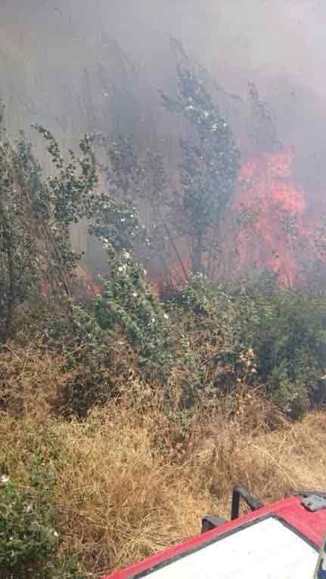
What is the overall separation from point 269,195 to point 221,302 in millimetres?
9832

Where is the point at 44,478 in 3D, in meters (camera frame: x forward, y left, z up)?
(2.92, 0.78, -1.25)

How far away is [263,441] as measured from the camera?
16.5 feet

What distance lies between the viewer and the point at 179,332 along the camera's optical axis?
18.7ft

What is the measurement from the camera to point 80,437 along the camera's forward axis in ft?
12.5

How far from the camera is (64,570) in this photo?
264 centimetres

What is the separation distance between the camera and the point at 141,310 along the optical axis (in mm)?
5543

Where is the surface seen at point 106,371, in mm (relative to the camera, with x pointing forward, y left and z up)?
(4738, 606, -881)

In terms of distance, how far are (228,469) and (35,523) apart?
2231 mm

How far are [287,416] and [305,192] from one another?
13.1 metres

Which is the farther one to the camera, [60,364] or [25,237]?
[25,237]

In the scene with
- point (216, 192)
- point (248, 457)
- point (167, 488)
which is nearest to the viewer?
point (167, 488)

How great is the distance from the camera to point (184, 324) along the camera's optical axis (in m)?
6.20

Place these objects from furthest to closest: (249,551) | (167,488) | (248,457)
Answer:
(248,457), (167,488), (249,551)

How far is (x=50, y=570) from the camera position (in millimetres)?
2564

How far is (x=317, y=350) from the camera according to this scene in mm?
7191

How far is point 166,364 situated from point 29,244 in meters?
3.24

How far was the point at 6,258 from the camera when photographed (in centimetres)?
696

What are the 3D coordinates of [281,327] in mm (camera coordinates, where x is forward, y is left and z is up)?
(6988, -1871, -596)

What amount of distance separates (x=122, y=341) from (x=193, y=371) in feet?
3.02

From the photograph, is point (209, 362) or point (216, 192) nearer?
point (209, 362)

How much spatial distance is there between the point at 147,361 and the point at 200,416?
2.72 ft

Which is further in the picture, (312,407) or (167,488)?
(312,407)
